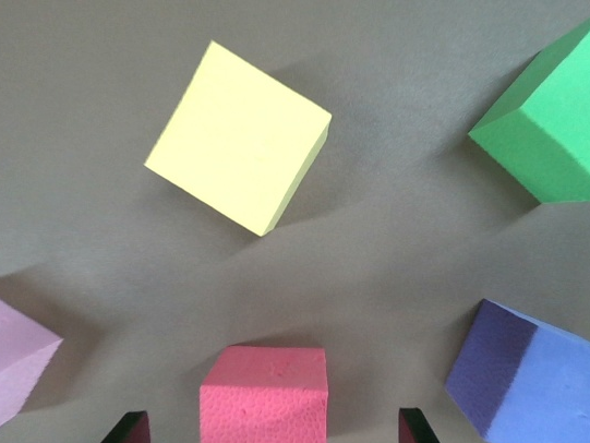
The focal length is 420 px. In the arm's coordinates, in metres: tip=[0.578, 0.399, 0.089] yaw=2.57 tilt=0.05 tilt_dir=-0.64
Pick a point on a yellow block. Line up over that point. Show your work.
Yellow block: pixel (240, 141)
Going straight down, the gripper lands at: (283, 377)
Error right in the picture ≈ -0.015 m
Error up in the picture ≈ 0.110 m
Picture right, in the arm's axes = (cos(yaw), sin(yaw)) = (cos(2.57), sin(2.57)) = (-0.841, 0.541)
Picture up, in the arm's axes = (-sin(yaw), cos(yaw)) = (-0.541, -0.841)
Move = error right · picture right + error up · picture up = -0.015 · (-0.841, 0.541) + 0.110 · (-0.541, -0.841) = (-0.047, -0.101) m
Goal = tip + move = (0.578, 0.399) + (-0.047, -0.101) = (0.531, 0.298) m
Distance to move = √((-0.047)² + (-0.101)²) = 0.111 m
Already lined up (within 0.02 m)? 0.111 ≥ 0.02, so no
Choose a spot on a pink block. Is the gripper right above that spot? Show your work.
Pink block: pixel (264, 395)
Going straight down, the gripper lands at: (283, 377)
Error right in the picture ≈ -0.008 m
Error up in the picture ≈ -0.004 m
Picture right, in the arm's axes = (cos(yaw), sin(yaw)) = (cos(2.57), sin(2.57)) = (-0.841, 0.541)
Picture up, in the arm's axes = (-sin(yaw), cos(yaw)) = (-0.541, -0.841)
Move = error right · picture right + error up · picture up = -0.008 · (-0.841, 0.541) + (-0.004) · (-0.541, -0.841) = (0.009, -0.001) m
Goal = tip + move = (0.578, 0.399) + (0.009, -0.001) = (0.587, 0.398) m
Distance to move = √(0.009² + (-0.001)²) = 0.009 m
Lined up (within 0.02 m)? 0.009 < 0.02, so yes
